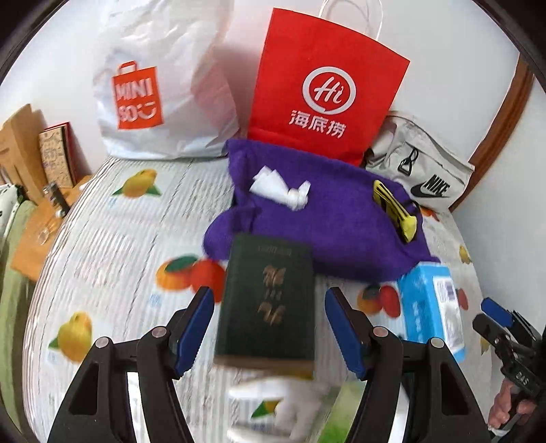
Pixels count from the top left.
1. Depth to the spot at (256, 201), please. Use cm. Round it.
29 cm.
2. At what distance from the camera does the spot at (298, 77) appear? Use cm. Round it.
25 cm.
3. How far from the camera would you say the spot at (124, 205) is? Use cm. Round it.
25 cm.
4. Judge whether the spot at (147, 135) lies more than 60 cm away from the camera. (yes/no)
No.
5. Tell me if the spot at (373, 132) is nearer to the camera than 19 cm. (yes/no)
No.
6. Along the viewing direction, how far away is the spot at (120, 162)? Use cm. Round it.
29 cm.
